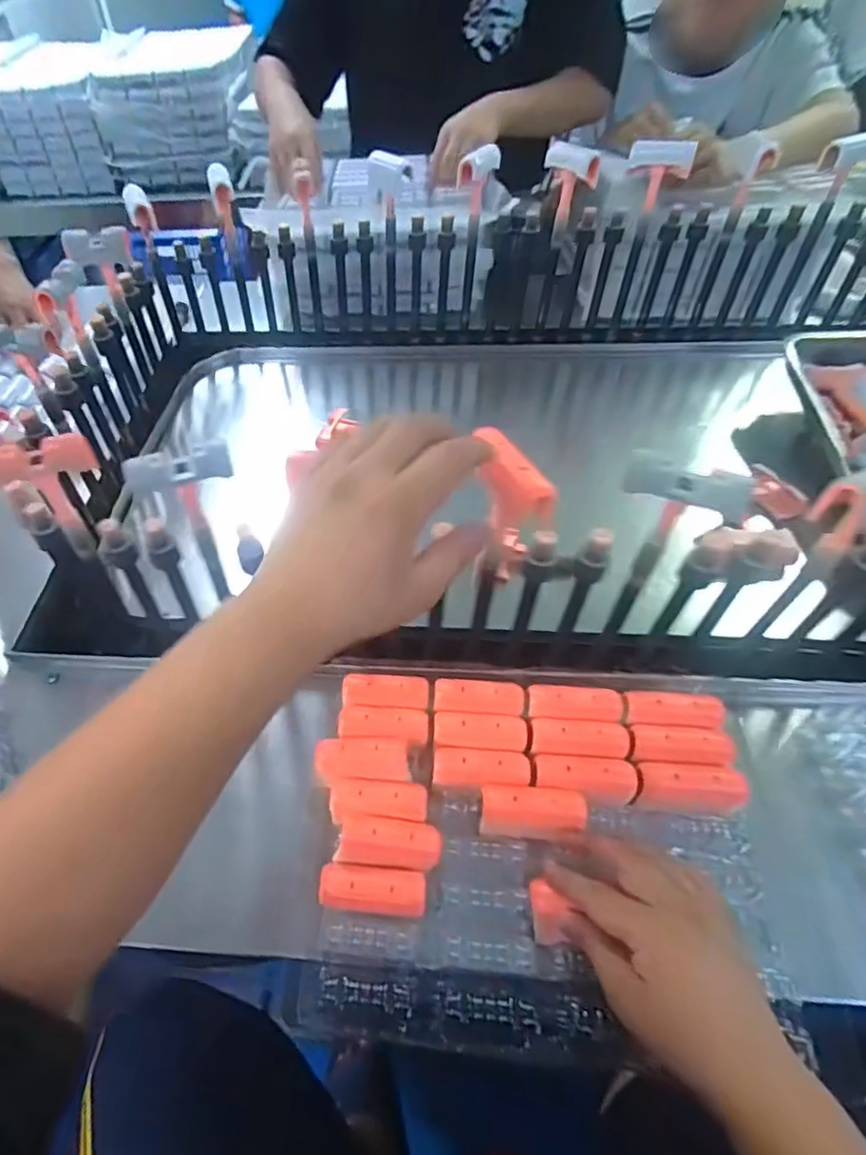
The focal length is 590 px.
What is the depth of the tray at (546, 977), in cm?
45.4
